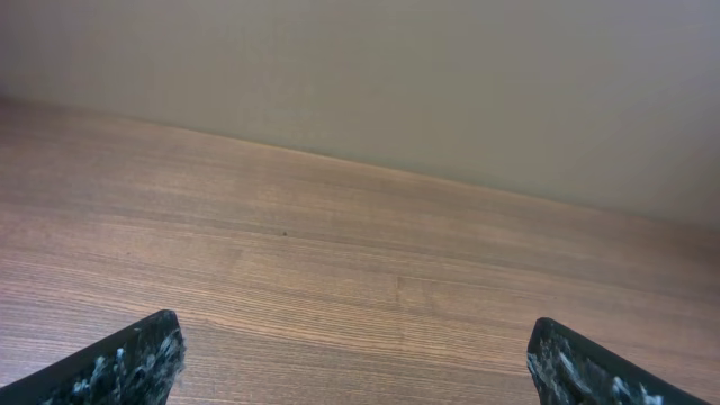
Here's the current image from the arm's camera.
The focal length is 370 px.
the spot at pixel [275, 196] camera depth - 47.6 cm
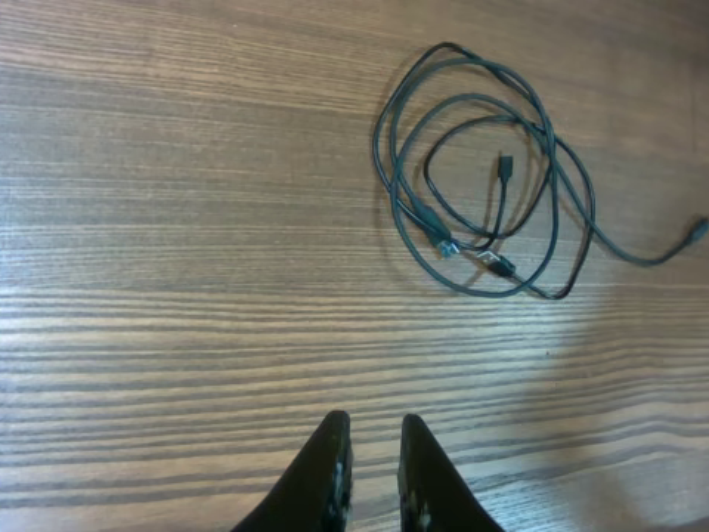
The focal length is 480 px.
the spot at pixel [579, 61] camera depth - 40.3 cm
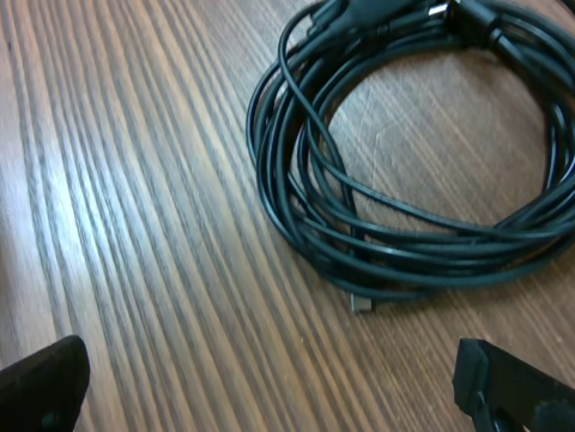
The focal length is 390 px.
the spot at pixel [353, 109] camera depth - 16.8 cm
